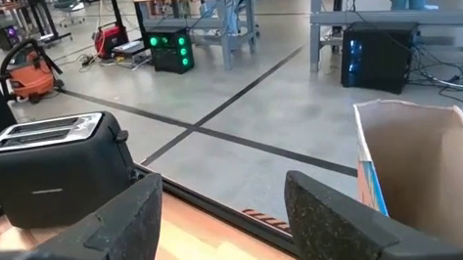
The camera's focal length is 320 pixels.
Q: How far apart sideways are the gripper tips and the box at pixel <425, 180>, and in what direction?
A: My estimate is 0.157 metres to the right.
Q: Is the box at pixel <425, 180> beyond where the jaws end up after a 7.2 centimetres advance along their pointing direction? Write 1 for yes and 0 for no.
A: 1
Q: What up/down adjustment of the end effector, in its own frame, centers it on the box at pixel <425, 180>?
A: Move the gripper 0.053 metres down.
